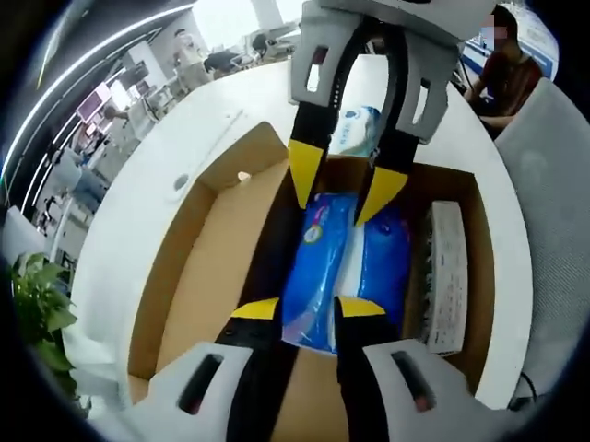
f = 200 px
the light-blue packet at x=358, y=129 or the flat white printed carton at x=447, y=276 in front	The flat white printed carton
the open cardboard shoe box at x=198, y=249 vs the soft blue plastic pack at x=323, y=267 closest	The soft blue plastic pack
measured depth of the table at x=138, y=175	0.428 meters
